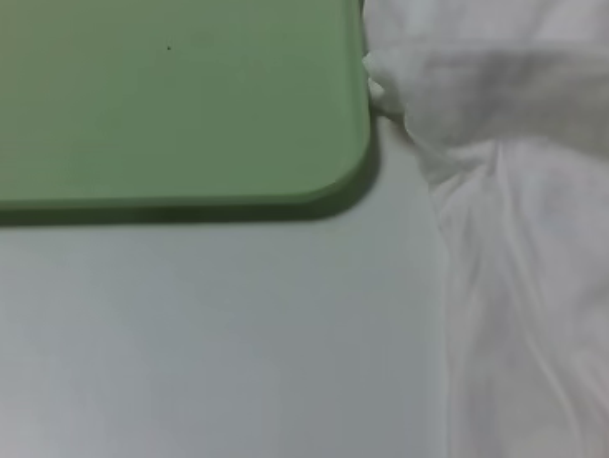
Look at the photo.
Question: camera to the surface at <492, 369> distance pls
Report lengths in millimetres. Format: JSON
Answer: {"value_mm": 370}

Question: How far does the surface at <399, 163> sit from the surface at <528, 457> in millimetres? Format: JSON
Answer: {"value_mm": 124}

Question: Say the depth of the surface at <304, 40>. Report lengths in millimetres. Format: JSON
Answer: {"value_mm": 440}

Question: 900 mm: is the surface at <594, 306> farther than that from the camera? Format: JSON
Answer: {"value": false}

Question: Report the point-to-point distance between the surface at <304, 40> and the surface at <194, 258>. Report lengths in millimetres. Format: JSON
Answer: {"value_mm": 115}

Question: The surface at <399, 163> is how far from the camera in millimetres? Format: JSON
Answer: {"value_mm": 412}

